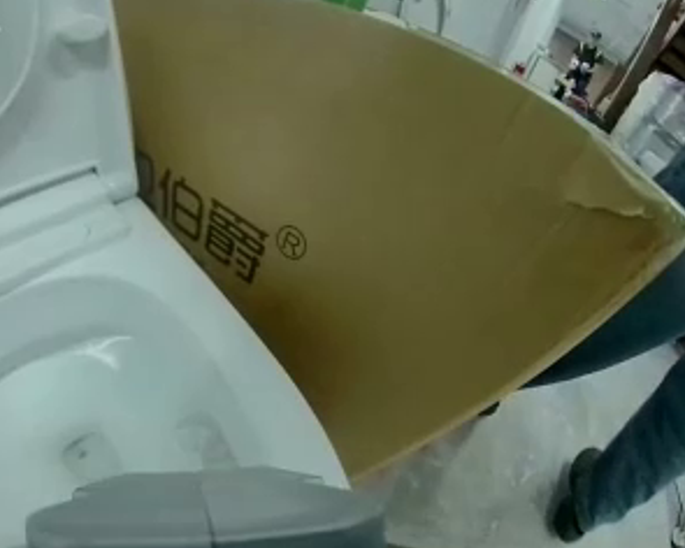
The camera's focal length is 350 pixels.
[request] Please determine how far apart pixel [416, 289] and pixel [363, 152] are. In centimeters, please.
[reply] 11.2 centimeters.
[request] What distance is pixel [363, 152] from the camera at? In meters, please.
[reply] 0.273 meters.
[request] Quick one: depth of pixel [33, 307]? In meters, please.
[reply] 0.243 meters.
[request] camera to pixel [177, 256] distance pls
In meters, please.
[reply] 0.321 meters.
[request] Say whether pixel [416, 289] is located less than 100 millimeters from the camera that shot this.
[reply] Nope.
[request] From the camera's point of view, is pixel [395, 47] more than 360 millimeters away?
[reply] Nope.
